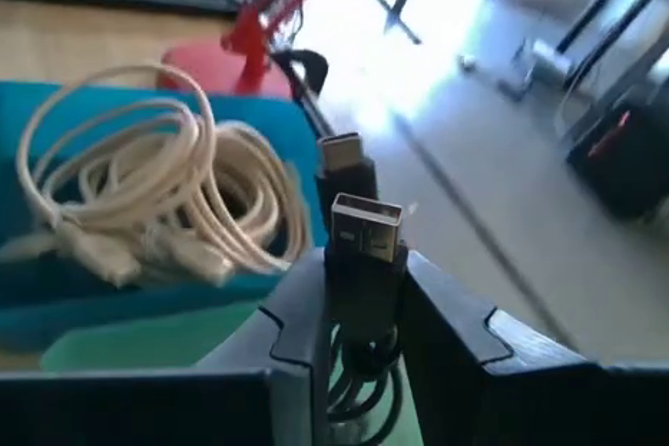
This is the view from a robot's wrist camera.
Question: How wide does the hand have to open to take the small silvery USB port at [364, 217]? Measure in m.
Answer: I'd estimate 0.013 metres.

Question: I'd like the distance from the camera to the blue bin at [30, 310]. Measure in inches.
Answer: The camera is 9.2 inches from the blue bin at [30, 310].

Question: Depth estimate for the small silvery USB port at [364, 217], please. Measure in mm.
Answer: The small silvery USB port at [364, 217] sits about 91 millimetres away.

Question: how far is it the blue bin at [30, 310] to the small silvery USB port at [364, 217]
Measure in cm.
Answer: About 21.8 centimetres apart.

